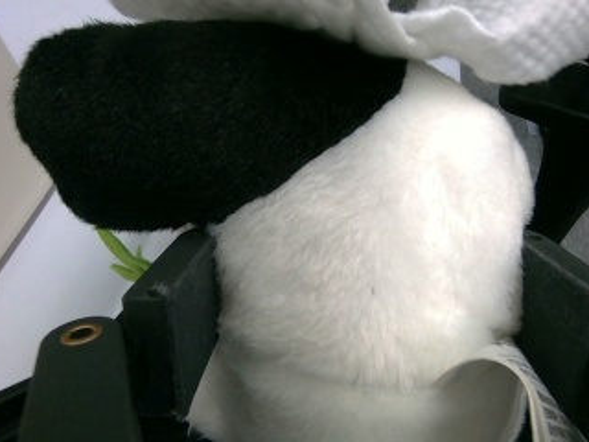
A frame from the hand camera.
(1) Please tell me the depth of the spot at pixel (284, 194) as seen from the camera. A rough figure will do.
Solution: That's 3 in.
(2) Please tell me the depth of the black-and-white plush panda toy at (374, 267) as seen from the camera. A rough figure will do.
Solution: That's 3 in.
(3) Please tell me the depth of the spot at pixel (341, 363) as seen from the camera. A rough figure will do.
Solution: That's 3 in.
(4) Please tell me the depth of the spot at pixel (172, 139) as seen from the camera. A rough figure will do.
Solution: That's 3 in.
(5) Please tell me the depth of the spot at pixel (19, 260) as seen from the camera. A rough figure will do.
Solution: That's 11 in.
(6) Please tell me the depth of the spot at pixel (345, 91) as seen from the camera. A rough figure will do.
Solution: That's 3 in.
